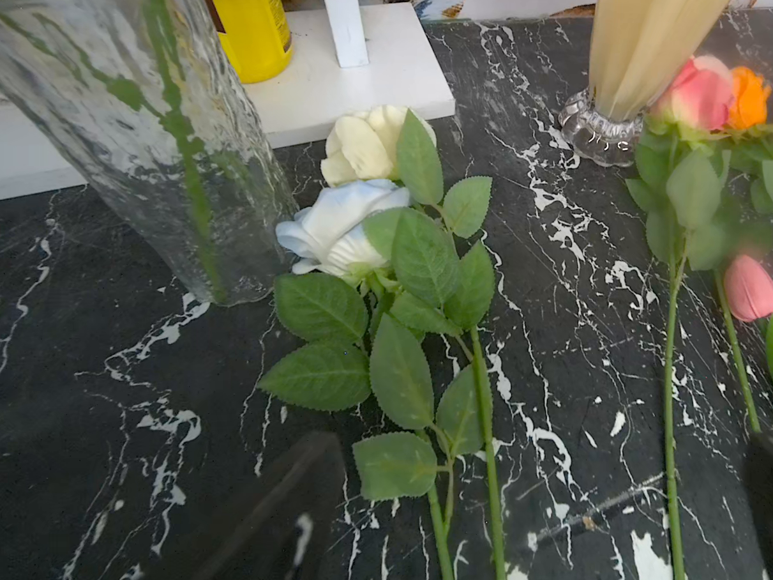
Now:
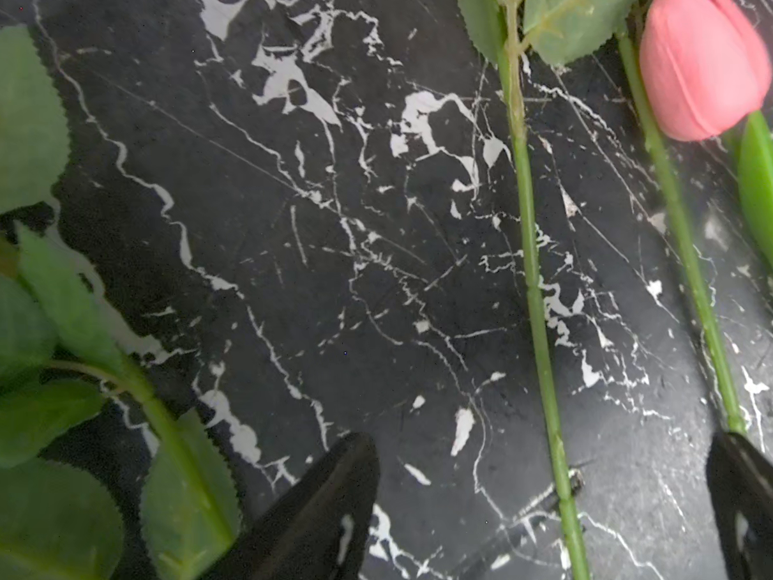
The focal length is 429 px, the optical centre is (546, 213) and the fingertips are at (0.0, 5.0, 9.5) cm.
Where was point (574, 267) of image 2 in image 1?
[683, 362]
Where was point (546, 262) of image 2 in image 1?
[672, 355]
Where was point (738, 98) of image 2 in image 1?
[768, 303]
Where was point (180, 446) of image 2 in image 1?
[480, 372]
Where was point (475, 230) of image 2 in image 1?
[638, 328]
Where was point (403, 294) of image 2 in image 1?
[599, 343]
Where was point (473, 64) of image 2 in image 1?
[647, 259]
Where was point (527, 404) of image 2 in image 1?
[653, 422]
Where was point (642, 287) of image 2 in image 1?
[715, 384]
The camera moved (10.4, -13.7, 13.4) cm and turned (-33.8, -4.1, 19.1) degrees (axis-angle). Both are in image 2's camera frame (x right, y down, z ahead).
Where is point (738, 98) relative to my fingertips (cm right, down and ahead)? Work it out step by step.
Same point in image 1: (768, 303)
Lens distortion: small, but non-square pixels can throw off triangulation
Depth ~ 12.5 cm
Right of the camera ~ 5.6 cm
Down from the camera ~ -3.1 cm
Offset = (right, down, depth) - fingertips = (5.6, -3.1, 12.5) - (0.0, 5.0, 9.5) = (5.6, -8.1, 3.0) cm
Between the fingers? no
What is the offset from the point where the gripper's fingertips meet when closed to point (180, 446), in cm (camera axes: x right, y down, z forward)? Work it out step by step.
Same point in image 1: (480, 372)
Lens distortion: small
With the camera's turn undone = (480, 372) rotated by (33.8, 4.1, -19.1) degrees = (525, 122)
Parallax in x = 525 - 180 = 345 px
Pixels from centre = 525 - 546 = -21 px
Depth = (focal length * move right - pixels from centre * move ahead) / parallax = (429 * 10.4 - (-21) * 13.4) / 345 = (4461.6 - (-281.4)) / 345 = 4743 / 345 = 13.7 cm
Right of the camera ~ -11.7 cm
Down from the camera ~ 7.0 cm
Offset = (right, down, depth) - fingertips = (-11.7, 7.0, 13.7) - (0.0, 5.0, 9.5) = (-11.7, 2.0, 4.2) cm
Between the fingers? no
